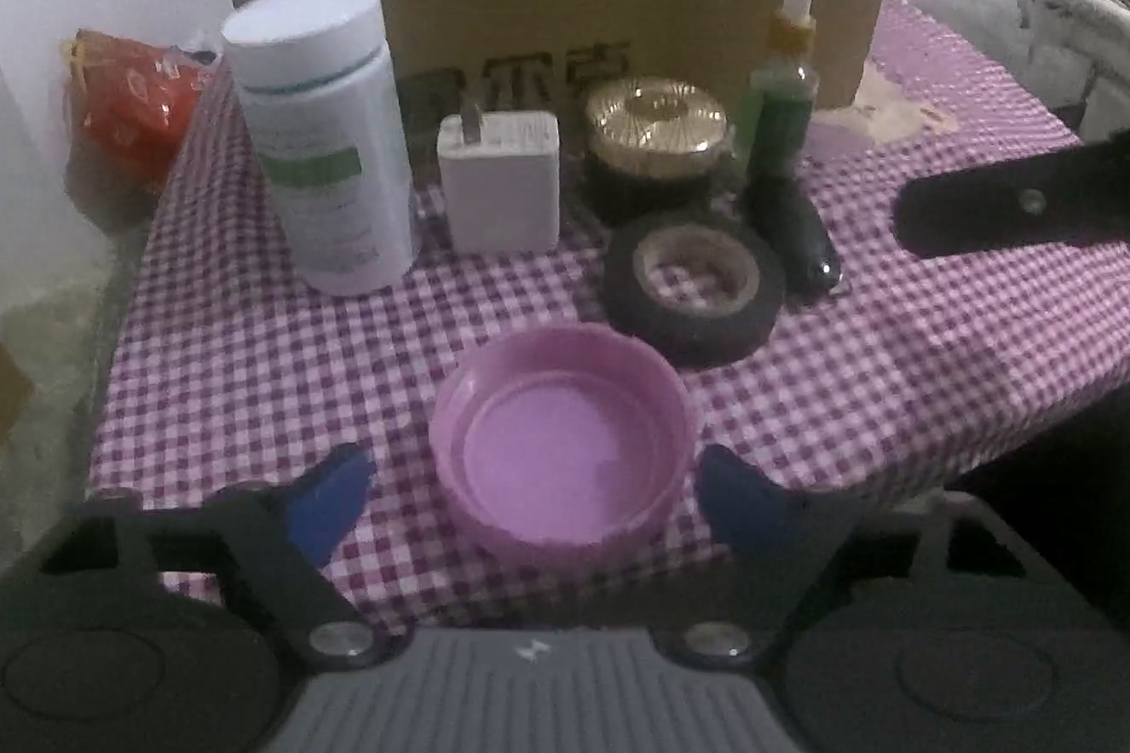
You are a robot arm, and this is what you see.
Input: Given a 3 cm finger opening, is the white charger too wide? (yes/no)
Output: Yes
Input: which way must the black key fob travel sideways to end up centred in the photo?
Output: Left
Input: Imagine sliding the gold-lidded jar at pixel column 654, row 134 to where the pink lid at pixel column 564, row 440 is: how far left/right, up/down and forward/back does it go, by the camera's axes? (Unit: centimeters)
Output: Left: 3.7 cm, down: 10.4 cm, back: 5.0 cm
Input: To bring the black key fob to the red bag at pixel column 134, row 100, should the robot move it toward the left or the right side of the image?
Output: Left
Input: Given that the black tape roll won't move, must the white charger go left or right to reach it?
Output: Right
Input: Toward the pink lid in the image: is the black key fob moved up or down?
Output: Down
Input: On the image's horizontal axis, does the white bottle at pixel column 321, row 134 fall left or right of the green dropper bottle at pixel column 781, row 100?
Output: Left
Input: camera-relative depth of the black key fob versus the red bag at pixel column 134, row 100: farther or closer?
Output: Closer
